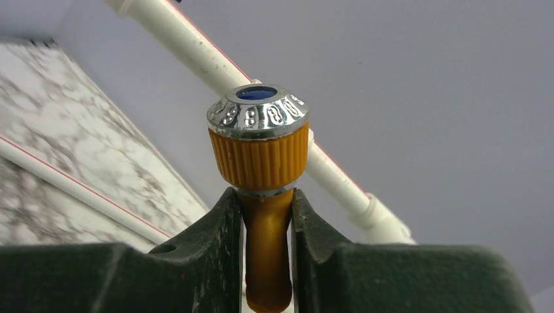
Let me know the depth of the orange-yellow faucet. Use inches. A rough figure will do. 4
